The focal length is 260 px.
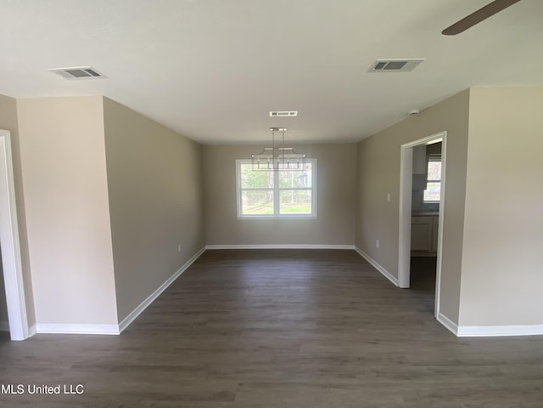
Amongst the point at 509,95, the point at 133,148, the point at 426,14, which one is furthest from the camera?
the point at 133,148

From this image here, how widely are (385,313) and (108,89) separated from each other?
3.67 meters

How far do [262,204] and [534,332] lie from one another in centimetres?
463

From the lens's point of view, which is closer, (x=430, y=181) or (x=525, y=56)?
(x=525, y=56)

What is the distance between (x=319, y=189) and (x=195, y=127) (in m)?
3.14

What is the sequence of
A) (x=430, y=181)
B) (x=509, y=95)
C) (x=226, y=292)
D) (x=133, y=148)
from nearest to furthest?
(x=509, y=95), (x=133, y=148), (x=226, y=292), (x=430, y=181)

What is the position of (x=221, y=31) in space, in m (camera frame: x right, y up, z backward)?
(-0.27, 0.93, -1.40)

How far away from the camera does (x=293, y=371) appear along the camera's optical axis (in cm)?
211

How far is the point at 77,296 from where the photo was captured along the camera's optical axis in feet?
8.61

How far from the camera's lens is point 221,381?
6.63ft

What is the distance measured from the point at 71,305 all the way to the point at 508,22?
406 centimetres

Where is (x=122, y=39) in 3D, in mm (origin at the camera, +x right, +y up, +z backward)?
(-844, 931, -1462)

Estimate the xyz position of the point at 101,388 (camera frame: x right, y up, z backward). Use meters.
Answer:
(-1.30, -1.40, -1.97)

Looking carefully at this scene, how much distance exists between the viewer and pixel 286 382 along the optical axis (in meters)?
2.00

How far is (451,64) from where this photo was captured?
72.6 inches

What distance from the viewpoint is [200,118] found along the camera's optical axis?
3.28 metres

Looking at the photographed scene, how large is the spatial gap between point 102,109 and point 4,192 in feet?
3.93

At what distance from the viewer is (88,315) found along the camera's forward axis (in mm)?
2645

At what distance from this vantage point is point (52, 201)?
2.55 metres

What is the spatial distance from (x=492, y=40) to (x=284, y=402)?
2677 mm

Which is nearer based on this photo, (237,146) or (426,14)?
(426,14)

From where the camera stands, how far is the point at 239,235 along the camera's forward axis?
6.04 meters
